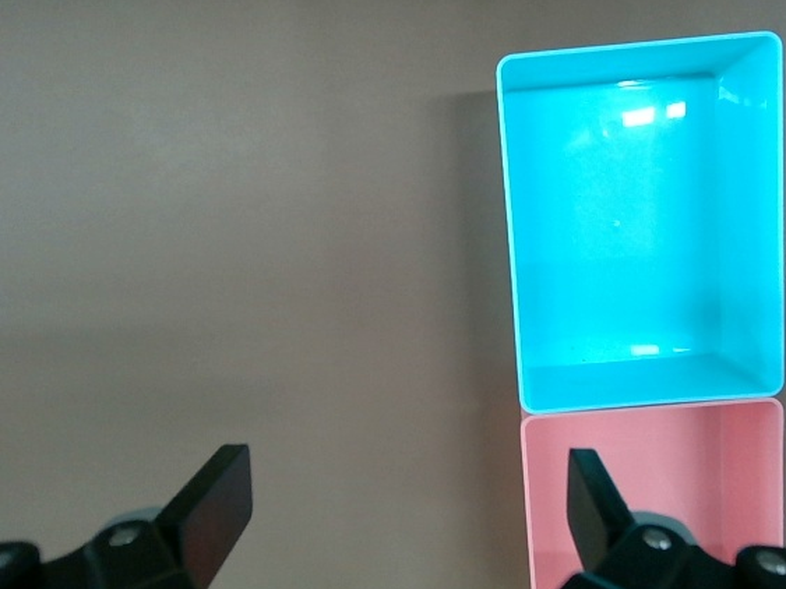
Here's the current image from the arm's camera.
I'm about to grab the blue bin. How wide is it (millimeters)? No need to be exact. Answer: ~251 mm
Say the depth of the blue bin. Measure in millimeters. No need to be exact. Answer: ~563 mm
